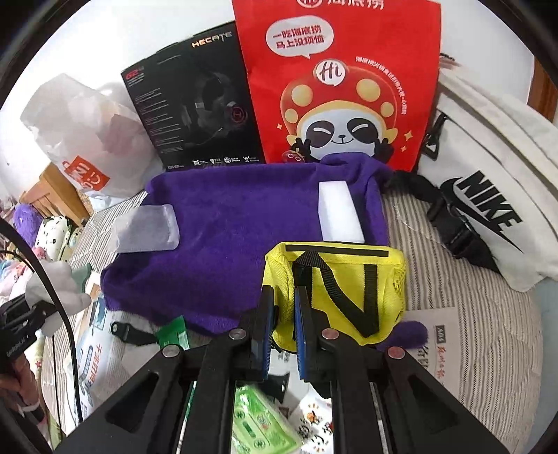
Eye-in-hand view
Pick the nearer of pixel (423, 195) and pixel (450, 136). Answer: Pixel (450, 136) is closest.
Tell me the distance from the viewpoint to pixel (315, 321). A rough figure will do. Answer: The camera is 9cm from pixel (315, 321).
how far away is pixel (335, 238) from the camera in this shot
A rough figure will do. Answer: That's 18cm.
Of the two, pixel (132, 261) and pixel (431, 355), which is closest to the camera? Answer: Going with pixel (431, 355).
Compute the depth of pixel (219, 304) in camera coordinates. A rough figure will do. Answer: Somewhere near 21cm.
